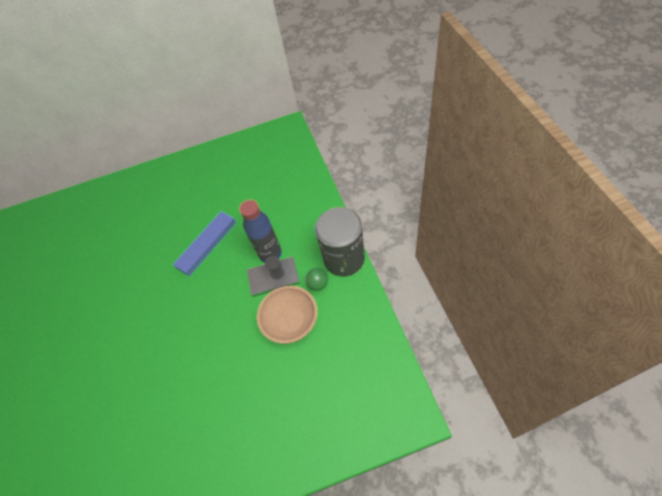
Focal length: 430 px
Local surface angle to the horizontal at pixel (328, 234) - 1°
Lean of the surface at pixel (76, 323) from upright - 90°
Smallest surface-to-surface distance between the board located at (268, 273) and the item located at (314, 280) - 1.3 centimetres
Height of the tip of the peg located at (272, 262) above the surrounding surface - 3.8 centimetres
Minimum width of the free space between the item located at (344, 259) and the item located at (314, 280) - 0.9 centimetres
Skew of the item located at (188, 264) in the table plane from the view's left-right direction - 57°
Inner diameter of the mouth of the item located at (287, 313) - 8.9 centimetres
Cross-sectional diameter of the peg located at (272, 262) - 2.6 centimetres
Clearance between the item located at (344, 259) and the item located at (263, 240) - 7.8 centimetres
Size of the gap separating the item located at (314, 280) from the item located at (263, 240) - 7.2 centimetres
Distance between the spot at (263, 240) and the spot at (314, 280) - 10.8 centimetres
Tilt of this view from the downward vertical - 32°
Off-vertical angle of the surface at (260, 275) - 90°
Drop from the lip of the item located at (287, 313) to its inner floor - 2.4 centimetres
